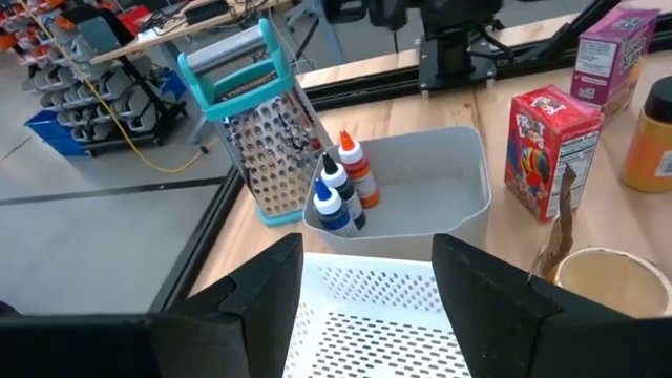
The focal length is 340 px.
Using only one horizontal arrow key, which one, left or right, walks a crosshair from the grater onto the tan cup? right
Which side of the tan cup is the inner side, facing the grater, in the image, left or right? left
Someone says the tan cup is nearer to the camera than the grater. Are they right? yes
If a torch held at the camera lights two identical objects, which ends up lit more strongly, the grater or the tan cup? the tan cup
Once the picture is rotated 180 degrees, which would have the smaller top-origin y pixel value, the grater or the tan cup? the tan cup
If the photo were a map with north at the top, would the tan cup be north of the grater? no
